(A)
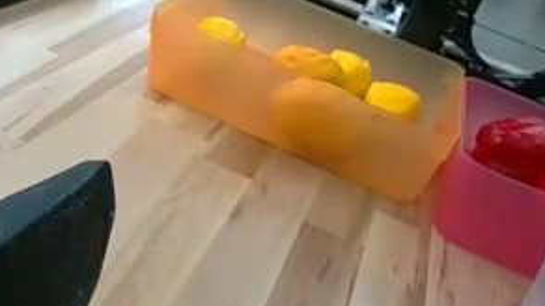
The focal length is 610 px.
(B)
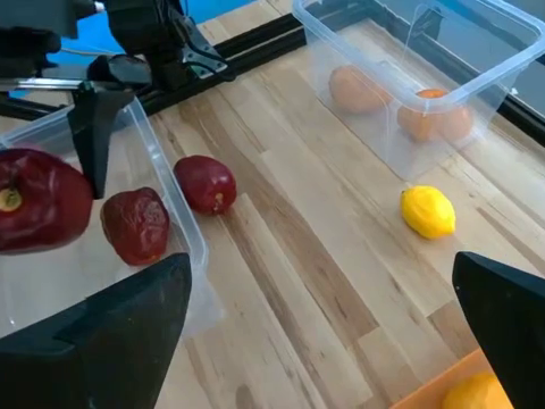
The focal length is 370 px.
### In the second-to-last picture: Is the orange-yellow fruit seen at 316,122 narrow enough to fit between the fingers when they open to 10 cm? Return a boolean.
True

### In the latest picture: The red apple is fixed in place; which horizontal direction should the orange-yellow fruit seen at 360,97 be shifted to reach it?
left

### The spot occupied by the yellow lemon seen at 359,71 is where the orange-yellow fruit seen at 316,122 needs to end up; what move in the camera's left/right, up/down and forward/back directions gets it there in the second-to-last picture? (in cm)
4.3 right, 4.0 up, 9.1 forward

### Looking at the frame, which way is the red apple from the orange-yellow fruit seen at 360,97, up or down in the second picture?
down

